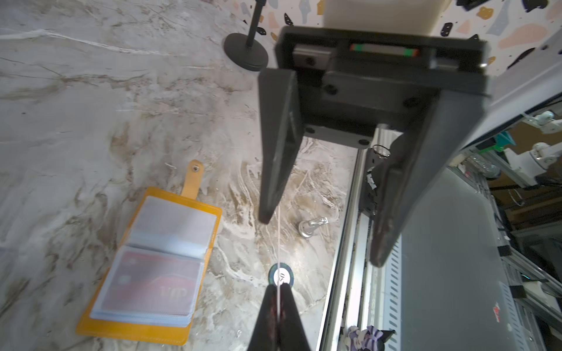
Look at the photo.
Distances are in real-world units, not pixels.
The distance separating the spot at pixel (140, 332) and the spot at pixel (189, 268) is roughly 70 mm.
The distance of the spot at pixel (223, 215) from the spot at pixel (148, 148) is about 148 mm.
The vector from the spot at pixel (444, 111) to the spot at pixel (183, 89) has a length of 410 mm.
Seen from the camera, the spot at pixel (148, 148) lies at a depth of 301 mm.
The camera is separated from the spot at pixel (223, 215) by 303 mm.
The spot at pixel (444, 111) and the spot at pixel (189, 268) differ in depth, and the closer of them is the spot at pixel (444, 111).
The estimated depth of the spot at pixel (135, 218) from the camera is 247 mm.
